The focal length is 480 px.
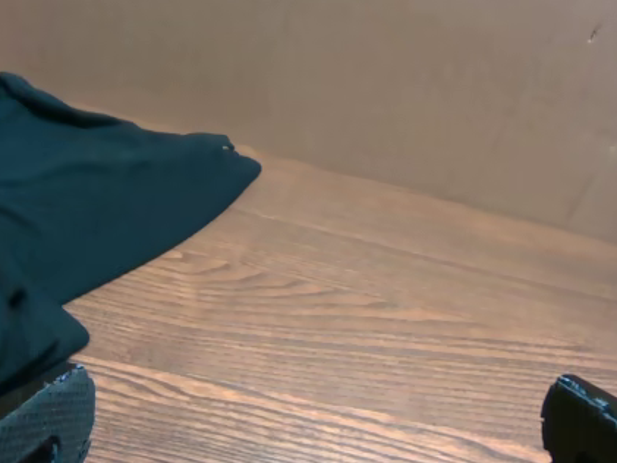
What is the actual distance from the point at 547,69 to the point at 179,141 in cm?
41.7

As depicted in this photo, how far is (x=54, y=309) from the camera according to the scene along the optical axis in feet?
0.951

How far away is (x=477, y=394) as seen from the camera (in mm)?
341

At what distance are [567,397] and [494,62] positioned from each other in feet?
1.708

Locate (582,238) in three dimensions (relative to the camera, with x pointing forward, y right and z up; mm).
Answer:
(637, 375, -9)

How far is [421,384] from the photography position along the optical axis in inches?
13.27

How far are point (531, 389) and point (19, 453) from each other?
0.369 meters

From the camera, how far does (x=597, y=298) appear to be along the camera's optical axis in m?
0.505

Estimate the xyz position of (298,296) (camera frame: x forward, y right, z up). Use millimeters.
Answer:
(385, -8, -52)

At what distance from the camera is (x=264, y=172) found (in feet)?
1.836

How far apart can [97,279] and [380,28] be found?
1.262ft

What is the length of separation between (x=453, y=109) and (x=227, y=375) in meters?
0.418

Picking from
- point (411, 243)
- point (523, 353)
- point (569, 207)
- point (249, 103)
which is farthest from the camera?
point (569, 207)

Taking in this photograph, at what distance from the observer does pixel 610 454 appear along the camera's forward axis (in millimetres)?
75

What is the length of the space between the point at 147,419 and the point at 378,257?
0.877 feet

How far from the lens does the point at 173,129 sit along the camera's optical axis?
1.963 ft

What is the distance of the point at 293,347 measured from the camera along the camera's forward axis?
0.335 m

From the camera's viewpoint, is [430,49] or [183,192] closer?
[183,192]

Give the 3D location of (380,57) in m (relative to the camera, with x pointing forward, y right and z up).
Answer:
(0.534, 0.082, 0.197)

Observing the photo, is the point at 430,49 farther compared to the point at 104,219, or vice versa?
the point at 430,49

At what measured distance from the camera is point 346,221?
510 mm

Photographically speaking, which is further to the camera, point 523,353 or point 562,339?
point 562,339

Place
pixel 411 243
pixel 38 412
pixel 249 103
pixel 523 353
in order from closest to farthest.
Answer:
pixel 38 412 < pixel 523 353 < pixel 411 243 < pixel 249 103
